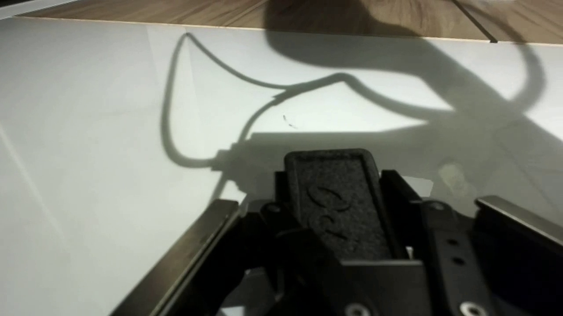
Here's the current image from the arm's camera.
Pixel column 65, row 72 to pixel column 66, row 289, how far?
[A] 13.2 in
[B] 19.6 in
[A] 13.2 in

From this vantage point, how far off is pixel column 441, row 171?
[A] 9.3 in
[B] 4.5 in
[A] 9.3 in

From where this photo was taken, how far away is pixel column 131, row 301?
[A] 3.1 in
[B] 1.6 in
[A] 3.1 in

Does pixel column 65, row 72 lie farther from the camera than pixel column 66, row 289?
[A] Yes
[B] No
[A] Yes

